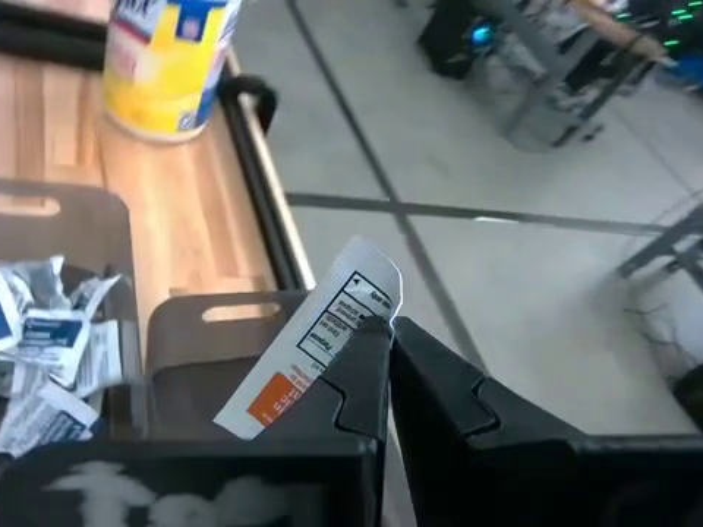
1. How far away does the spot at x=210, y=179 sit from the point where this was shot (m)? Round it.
0.50 m
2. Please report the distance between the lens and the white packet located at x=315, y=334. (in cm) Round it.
12 cm
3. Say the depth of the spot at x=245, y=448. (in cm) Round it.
3 cm
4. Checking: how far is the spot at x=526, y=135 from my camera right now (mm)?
3430 mm
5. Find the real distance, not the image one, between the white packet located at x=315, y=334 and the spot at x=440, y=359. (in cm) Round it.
4 cm
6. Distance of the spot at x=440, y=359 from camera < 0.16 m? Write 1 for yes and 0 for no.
1
